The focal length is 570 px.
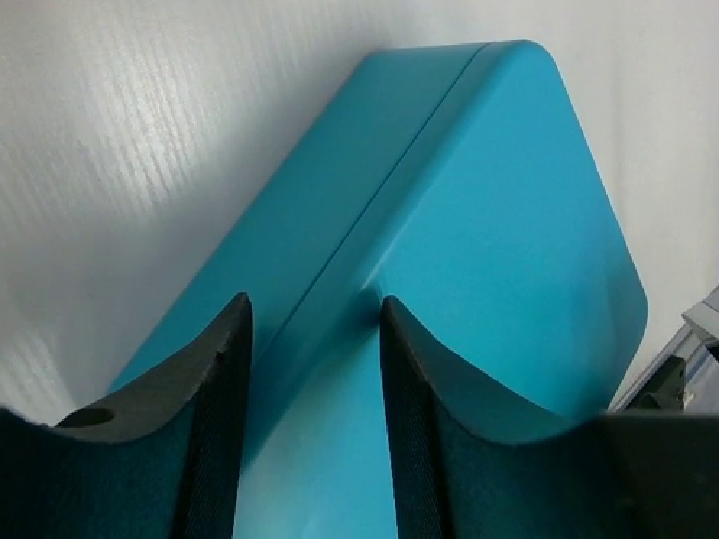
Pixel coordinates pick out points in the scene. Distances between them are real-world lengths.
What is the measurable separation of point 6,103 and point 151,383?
0.090m

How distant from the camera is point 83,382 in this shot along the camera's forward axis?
16.3 centimetres

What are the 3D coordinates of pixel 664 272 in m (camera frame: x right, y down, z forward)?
(0.230, 0.002, 0.440)

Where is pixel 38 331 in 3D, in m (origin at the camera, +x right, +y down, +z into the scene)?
(-0.088, 0.017, 0.151)

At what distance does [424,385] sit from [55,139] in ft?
0.377

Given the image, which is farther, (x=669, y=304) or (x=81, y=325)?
(x=669, y=304)

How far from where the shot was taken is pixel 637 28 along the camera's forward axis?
12.95 inches

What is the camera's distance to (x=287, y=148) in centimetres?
19.1

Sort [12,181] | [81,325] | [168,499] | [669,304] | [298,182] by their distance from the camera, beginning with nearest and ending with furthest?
[168,499] < [12,181] < [81,325] < [298,182] < [669,304]

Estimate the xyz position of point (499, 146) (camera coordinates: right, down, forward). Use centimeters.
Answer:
(4.2, -3.7, 17.3)

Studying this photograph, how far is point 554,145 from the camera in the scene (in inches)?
7.64

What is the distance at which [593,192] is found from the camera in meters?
0.221

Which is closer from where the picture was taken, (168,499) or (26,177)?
(168,499)

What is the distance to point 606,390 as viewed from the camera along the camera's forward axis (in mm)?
270

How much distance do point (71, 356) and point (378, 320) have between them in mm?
88

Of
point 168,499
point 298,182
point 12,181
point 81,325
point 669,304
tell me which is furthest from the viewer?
point 669,304

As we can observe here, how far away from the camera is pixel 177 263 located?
0.174 meters

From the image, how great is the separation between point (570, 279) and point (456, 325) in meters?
0.070

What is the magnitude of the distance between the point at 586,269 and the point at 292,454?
0.146 meters

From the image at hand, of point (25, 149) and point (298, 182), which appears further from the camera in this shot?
point (298, 182)

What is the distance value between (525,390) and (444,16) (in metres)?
0.149

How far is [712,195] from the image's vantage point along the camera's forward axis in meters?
0.472

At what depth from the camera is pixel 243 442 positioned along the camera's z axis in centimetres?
13.1
